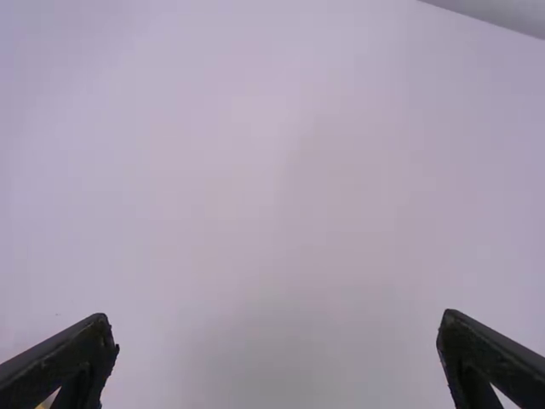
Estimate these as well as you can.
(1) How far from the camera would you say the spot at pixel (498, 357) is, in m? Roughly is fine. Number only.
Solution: 0.07
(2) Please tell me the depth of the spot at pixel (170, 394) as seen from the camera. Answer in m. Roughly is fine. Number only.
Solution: 0.19
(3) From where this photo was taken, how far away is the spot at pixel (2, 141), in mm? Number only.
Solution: 232
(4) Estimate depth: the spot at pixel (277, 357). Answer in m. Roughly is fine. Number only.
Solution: 0.20
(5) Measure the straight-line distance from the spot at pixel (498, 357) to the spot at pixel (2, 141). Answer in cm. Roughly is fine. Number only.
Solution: 30
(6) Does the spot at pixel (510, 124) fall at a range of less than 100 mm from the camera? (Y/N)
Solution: N.
